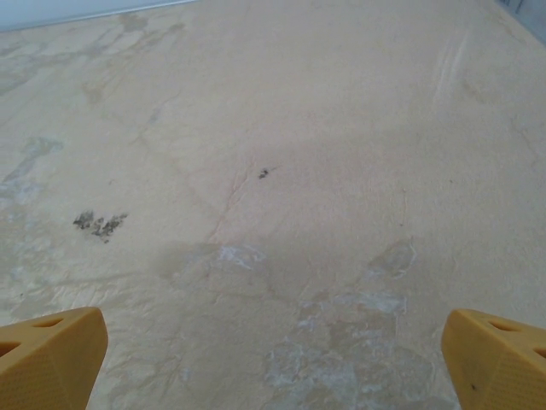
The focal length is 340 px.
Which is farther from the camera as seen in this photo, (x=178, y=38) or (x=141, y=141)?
(x=178, y=38)

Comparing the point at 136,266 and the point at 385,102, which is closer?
the point at 136,266

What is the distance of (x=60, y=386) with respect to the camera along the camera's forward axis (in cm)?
7.7

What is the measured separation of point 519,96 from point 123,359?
10.96 inches

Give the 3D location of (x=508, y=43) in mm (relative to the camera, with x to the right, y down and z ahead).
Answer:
(180, -121, 253)

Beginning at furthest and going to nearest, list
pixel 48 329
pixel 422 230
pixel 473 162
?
pixel 473 162
pixel 422 230
pixel 48 329

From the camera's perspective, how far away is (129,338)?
0.154 metres

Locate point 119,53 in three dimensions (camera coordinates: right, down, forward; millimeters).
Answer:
(-138, -136, 302)

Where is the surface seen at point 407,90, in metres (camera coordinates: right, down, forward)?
(0.096, -0.079, 0.234)

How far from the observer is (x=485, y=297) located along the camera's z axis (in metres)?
0.149

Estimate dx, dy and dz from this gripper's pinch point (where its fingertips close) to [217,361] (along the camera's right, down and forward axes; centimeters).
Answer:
(-2.4, 3.5, 5.0)

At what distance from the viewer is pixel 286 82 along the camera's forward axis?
0.253 metres

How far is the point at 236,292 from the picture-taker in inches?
6.36

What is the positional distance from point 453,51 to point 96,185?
0.274 meters

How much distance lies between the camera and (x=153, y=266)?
17.4cm

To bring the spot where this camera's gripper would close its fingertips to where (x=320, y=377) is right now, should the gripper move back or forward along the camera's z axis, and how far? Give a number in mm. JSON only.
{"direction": "forward", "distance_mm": 43}

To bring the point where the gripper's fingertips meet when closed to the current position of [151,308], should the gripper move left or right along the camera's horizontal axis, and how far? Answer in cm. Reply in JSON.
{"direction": "left", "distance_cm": 5.8}

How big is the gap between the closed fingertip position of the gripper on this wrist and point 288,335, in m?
0.060

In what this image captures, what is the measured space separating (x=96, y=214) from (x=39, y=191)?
0.050 meters

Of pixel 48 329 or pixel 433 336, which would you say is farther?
pixel 433 336

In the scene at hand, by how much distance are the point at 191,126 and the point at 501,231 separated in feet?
0.642

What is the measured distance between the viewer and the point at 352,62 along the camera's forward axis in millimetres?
259

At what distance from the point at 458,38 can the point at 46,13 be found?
15.91 inches

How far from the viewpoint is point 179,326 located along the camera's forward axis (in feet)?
0.508

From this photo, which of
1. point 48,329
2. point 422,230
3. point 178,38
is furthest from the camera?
point 178,38

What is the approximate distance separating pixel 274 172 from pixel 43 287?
0.455ft

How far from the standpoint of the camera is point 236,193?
0.645ft
